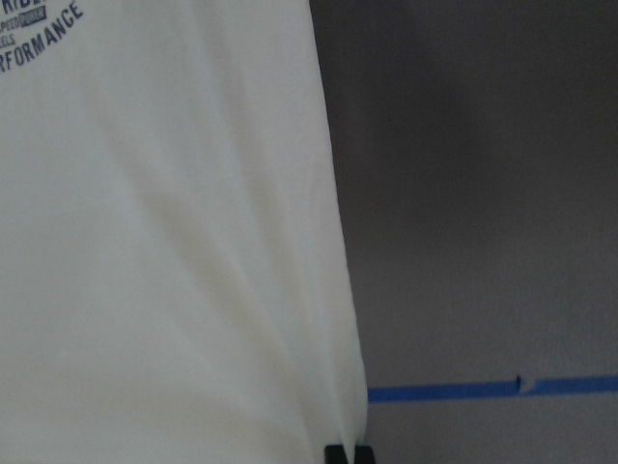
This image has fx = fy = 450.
From where the picture was taken, the spot at pixel (501, 29) is about 201 millimetres away.
The distance between the lens and the spot at pixel (44, 65) is 247 millimetres.
As far as I can tell, the spot at pixel (539, 224) is 221 millimetres from the camera.
